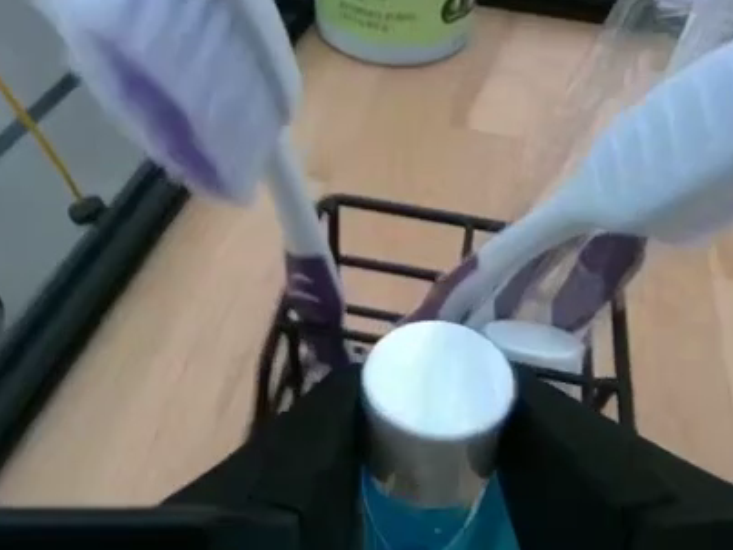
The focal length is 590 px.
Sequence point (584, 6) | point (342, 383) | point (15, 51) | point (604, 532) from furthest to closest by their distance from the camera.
point (15, 51)
point (584, 6)
point (342, 383)
point (604, 532)

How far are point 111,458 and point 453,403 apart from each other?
0.513 feet

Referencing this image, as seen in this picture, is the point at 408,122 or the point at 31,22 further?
the point at 31,22

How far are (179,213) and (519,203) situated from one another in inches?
6.31

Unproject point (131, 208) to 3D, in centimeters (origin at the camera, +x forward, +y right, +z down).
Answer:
(25.5, -10.2, -2.9)

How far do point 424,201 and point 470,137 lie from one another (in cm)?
5.7

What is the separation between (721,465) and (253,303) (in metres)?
0.182

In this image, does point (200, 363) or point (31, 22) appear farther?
point (31, 22)

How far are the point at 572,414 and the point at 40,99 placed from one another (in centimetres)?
194.6

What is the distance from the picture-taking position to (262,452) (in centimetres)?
7.0

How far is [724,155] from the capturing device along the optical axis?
3.04 inches

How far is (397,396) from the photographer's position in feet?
0.271

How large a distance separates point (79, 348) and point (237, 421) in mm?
70

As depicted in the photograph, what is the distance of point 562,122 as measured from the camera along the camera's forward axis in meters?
0.325

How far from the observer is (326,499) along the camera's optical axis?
0.223 ft

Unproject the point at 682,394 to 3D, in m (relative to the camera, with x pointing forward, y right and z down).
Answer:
(0.220, 0.119, 0.045)

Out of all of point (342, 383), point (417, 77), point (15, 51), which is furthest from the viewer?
point (15, 51)

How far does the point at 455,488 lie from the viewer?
88 mm

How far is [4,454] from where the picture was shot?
19.6 centimetres

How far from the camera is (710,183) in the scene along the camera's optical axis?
0.263 ft

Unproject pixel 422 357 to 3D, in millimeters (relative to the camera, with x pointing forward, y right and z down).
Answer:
(88, 8, 12)

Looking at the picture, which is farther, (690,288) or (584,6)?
(584,6)

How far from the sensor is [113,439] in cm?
20.1
